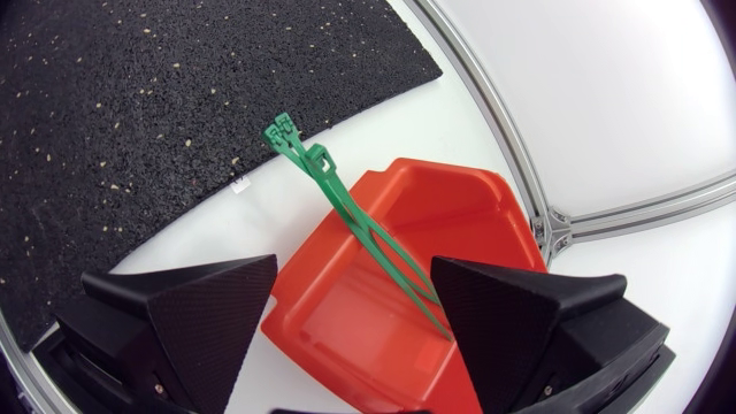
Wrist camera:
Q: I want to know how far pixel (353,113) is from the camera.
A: 24 centimetres
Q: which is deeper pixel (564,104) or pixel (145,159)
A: Pixel (564,104)
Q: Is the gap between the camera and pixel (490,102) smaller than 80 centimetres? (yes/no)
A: Yes
